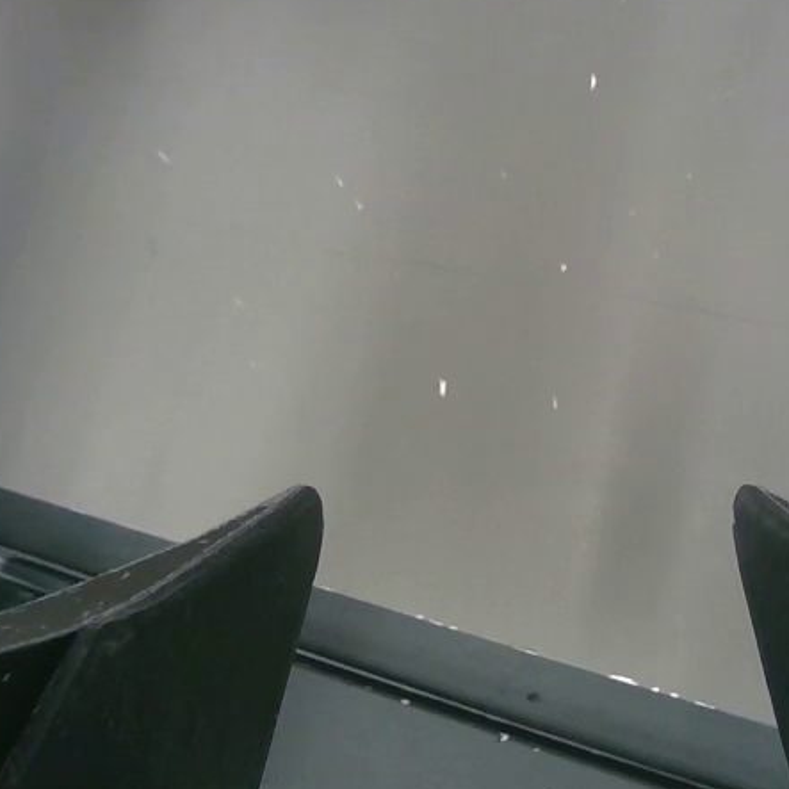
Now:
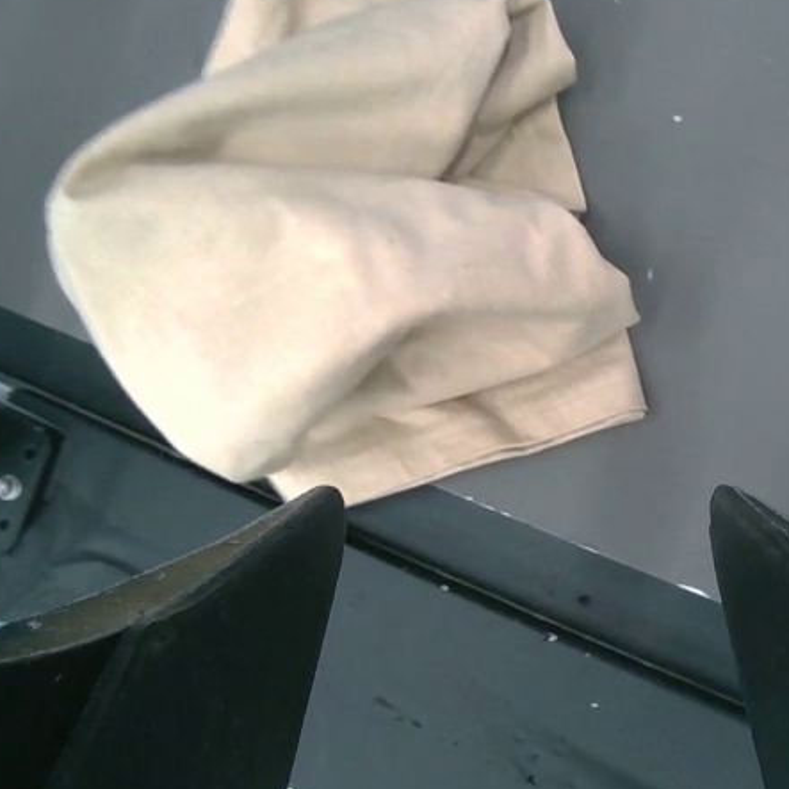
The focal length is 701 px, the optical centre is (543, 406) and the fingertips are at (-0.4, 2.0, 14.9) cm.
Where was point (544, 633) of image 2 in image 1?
[496, 734]
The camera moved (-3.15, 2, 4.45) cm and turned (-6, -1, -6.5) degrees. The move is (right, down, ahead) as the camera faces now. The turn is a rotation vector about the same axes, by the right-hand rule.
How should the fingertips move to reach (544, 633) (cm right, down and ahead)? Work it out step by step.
Match in image 1: (496, 734)
Lens distortion: small
With the camera's turn undone = (496, 734) rotated by (6, 1, 6.5) degrees = (479, 642)
Disparity in x = 479 - 544 = -65 px
Pixels from centre = 479 - 543 = -64 px
Depth = (focal length × move right - pixels from centre × move ahead) / disparity = (701 × (-3.15) - (-64) × 4.45) / (-65) = (-2208.15 - (-284.8)) / (-65) = -1923.35 / (-65) = 29.6 cm
Right of the camera = (x - centre x) × depth / focal length = (544 - 543) × 29.6 / 701 = 0.0 cm
Down from the camera = (y - centre y) × depth / focal length = (633 - 406) × 29.6 / 701 = 9.6 cm
Offset = (right, down, depth) - fingertips = (0.0, 9.6, 29.6) - (-0.4, 2.0, 14.9) = (0.4, 7.6, 14.7) cm
Between the fingers? no
